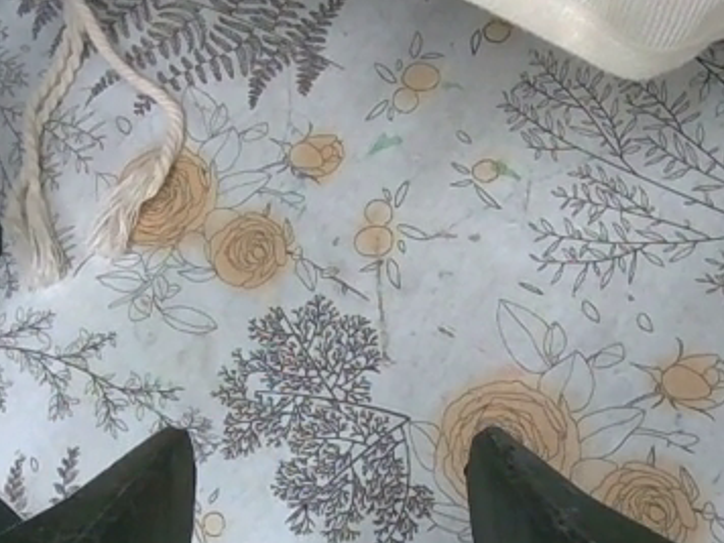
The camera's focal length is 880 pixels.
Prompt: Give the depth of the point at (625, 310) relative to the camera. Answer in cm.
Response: 26.0 cm

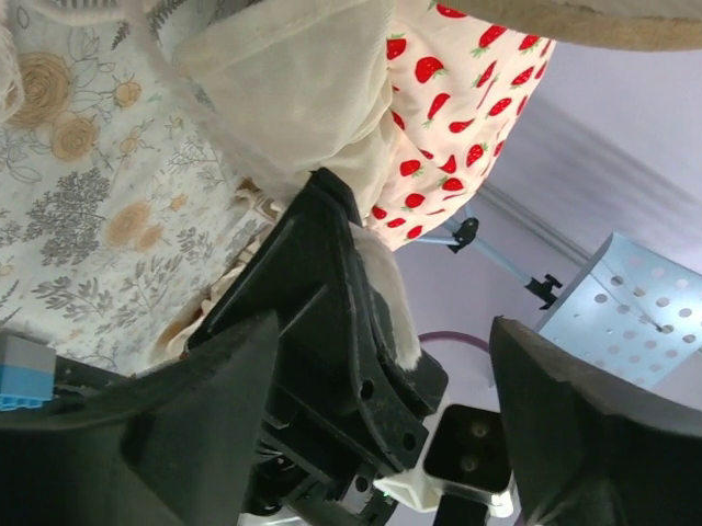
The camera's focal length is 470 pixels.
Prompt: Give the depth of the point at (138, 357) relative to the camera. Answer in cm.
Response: 56.3 cm

